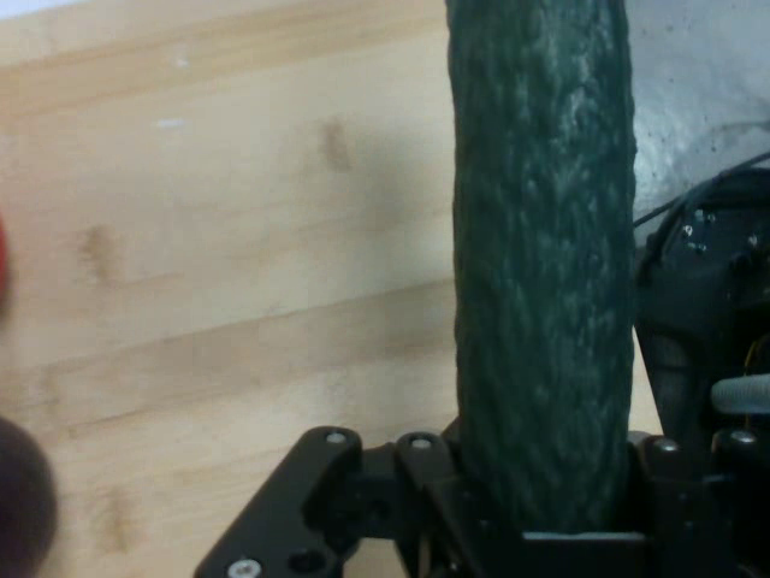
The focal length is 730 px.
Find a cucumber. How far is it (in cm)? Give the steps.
Location: (538, 66)
Edges: (455, 267), (631, 263)
Span in pixels = √((631 − 455)² + (267 − 263)²) = 176 px
Real span ≈ 3.0 cm
Depth = focal length × real span ÷ span in pixels = 730 × 3.0 ÷ 176 = 12.4 cm
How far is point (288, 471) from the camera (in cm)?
12.5
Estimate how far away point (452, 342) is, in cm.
26.8
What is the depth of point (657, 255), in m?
0.703
